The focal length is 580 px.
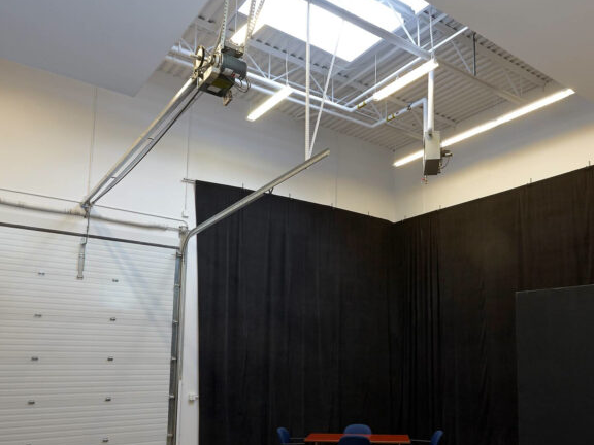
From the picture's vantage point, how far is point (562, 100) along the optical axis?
9116mm

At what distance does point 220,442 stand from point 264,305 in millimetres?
2311

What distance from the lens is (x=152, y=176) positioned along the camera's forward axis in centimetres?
949

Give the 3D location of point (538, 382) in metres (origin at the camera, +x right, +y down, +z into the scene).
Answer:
(1.66, 1.10, 3.90)

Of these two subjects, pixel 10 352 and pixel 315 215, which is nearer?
pixel 10 352

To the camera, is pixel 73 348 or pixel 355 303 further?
pixel 355 303

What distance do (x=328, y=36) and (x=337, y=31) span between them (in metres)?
0.24

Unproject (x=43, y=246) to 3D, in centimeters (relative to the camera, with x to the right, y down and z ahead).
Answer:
(-353, 34, 842)

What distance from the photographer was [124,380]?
8.73 meters

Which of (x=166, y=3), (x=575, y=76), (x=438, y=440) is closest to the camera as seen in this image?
(x=166, y=3)

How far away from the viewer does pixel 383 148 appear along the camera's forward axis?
12.5m

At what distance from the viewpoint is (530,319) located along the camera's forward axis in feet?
13.1

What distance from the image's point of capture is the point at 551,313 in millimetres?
3862

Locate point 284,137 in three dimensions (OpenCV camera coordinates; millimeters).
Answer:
(-234, -1634, 11187)

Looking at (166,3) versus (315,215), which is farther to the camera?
(315,215)

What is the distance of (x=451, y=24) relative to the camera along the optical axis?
779cm

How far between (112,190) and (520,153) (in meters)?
6.72

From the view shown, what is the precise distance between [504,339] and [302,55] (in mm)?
5595

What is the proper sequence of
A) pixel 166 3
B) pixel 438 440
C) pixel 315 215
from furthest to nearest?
pixel 315 215 → pixel 438 440 → pixel 166 3

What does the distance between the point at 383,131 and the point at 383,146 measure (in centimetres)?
87

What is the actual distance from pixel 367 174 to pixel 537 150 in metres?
3.70

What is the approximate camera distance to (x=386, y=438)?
796cm

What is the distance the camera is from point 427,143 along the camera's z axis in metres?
5.93
